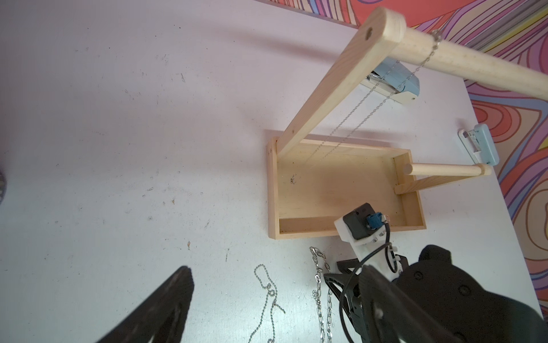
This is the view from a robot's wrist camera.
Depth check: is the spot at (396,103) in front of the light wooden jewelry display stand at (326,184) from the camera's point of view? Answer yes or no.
No

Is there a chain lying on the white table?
Yes, there is a chain lying on the white table.

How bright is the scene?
Evenly and fairly well lit

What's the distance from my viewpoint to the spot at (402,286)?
About 16 cm

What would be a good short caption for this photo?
Robot arm beside a wooden stand and chains

